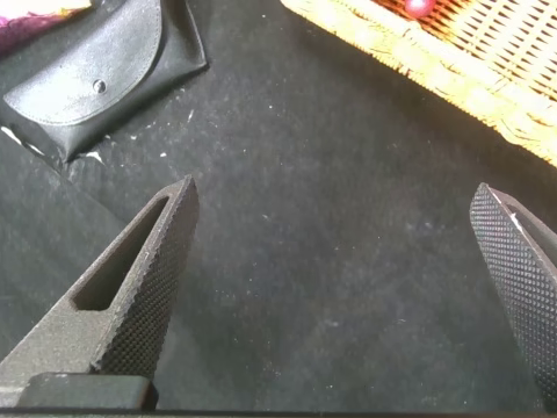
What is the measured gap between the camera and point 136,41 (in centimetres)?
30.2

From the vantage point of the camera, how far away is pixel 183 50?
311mm

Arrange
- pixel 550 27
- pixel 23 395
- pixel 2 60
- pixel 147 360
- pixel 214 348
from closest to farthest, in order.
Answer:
pixel 23 395, pixel 147 360, pixel 550 27, pixel 214 348, pixel 2 60

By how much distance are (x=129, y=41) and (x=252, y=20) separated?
0.098m

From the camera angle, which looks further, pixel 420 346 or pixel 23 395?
pixel 420 346

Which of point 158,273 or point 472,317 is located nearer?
point 158,273

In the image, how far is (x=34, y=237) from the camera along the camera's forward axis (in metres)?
0.371

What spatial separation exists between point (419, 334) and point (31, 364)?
0.238 meters

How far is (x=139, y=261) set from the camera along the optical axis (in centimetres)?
9.7

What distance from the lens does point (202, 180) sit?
1.032ft

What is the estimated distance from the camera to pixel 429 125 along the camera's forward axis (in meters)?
0.255

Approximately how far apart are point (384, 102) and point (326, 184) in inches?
2.82

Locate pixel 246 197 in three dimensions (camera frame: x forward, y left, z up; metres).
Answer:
(0.301, 0.025, 0.009)

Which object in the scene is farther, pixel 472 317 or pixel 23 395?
pixel 472 317

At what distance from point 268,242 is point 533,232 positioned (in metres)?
0.214

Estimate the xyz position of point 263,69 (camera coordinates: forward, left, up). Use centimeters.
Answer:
(29.9, 1.1, 11.0)

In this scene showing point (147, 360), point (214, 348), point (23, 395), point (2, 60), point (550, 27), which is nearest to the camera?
point (23, 395)

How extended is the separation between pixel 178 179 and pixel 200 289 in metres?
0.093

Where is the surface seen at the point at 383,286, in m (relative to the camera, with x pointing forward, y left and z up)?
(0.263, -0.075, -0.055)

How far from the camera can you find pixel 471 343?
9.53 inches

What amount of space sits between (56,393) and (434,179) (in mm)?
242

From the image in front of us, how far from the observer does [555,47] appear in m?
0.228

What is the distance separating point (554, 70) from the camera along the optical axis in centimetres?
22.8
